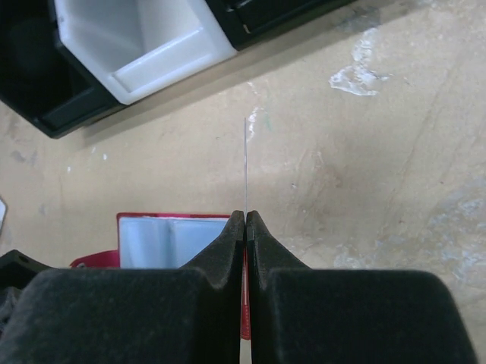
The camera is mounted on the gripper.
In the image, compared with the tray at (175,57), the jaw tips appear lower.
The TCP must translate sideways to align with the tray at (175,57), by 55 mm left.
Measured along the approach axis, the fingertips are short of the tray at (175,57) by 138 mm.
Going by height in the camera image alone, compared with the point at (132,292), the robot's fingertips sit higher.
